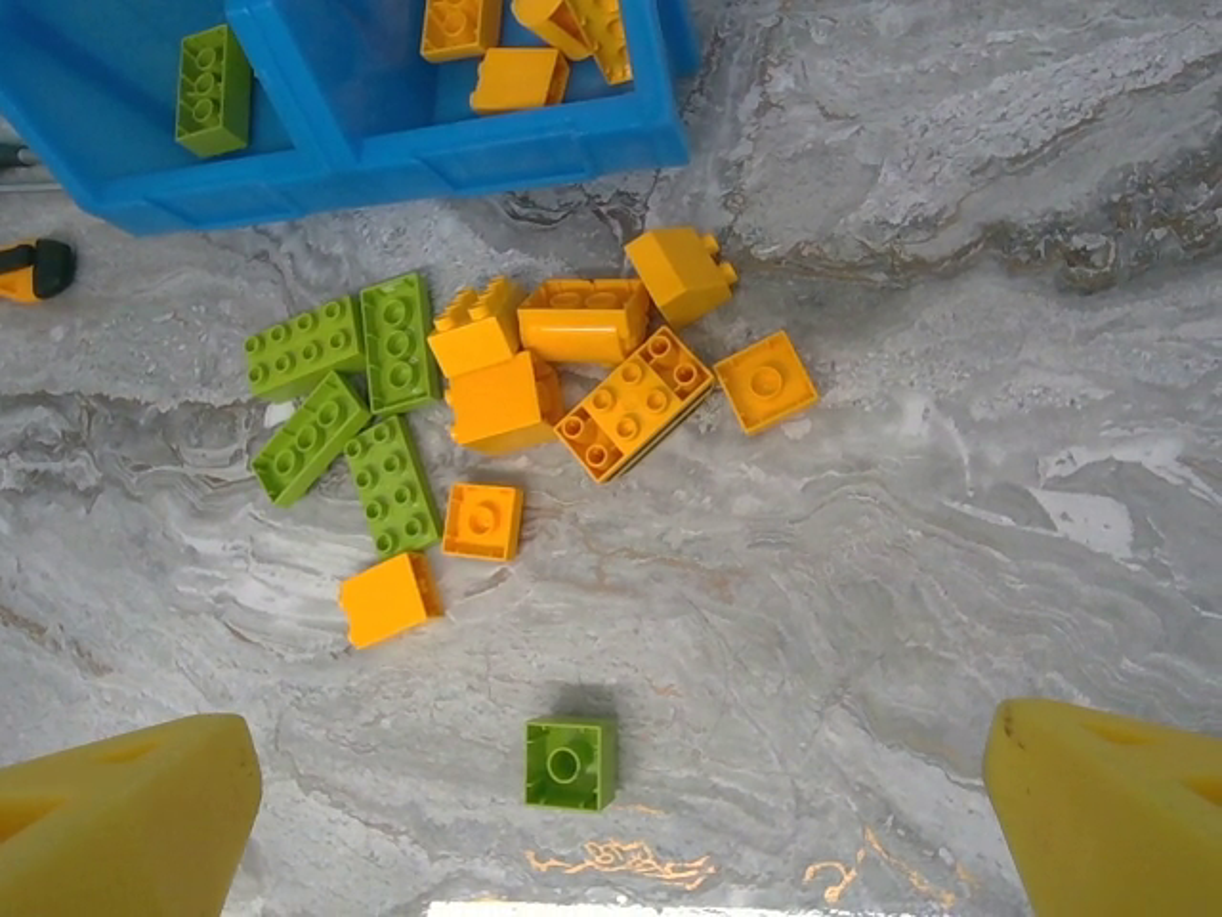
**Question:** The lone green square brick — depth?
**Answer:** Approx. 29.2 cm

**Question:** How wide does the lone green square brick measure?
**Answer:** Approx. 3.5 cm

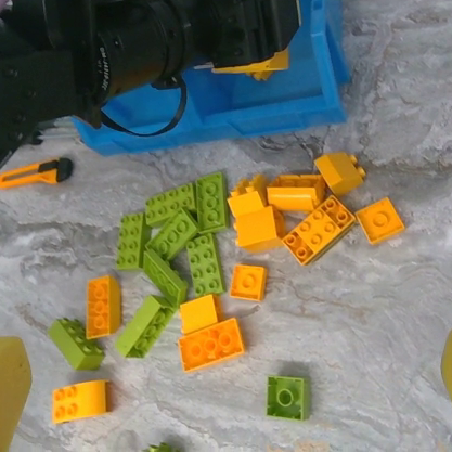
**Question:** The lone green brick — depth?
**Answer:** Approx. 34.9 cm

**Question:** How wide does the lone green brick measure?
**Answer:** Approx. 3.6 cm

